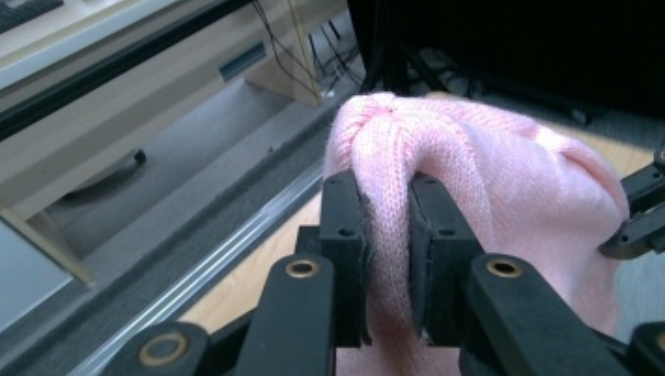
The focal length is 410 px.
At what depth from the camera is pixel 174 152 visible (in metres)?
1.843

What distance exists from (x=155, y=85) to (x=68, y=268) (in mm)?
663

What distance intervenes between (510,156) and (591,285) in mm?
101

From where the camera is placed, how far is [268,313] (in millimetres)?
61

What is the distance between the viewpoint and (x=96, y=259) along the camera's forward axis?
1.486 m

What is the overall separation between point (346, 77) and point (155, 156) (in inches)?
38.24

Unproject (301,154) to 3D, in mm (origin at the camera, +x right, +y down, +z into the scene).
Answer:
(-125, -138, 1658)

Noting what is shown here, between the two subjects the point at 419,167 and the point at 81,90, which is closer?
the point at 419,167

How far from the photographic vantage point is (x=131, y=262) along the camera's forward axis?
1.435m

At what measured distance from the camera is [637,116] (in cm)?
139.2

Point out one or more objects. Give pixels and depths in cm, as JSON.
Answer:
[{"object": "knit", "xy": [466, 161], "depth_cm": 11.9}]

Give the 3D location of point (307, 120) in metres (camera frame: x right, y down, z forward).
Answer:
(-0.112, -0.301, 1.808)

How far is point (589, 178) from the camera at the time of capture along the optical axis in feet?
0.570

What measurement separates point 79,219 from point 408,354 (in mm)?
1873

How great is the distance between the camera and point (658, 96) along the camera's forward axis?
1239 millimetres

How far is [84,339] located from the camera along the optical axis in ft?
4.137

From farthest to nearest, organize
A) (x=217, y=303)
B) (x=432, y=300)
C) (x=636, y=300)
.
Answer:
(x=217, y=303) > (x=636, y=300) > (x=432, y=300)

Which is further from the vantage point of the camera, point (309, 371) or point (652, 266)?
point (652, 266)
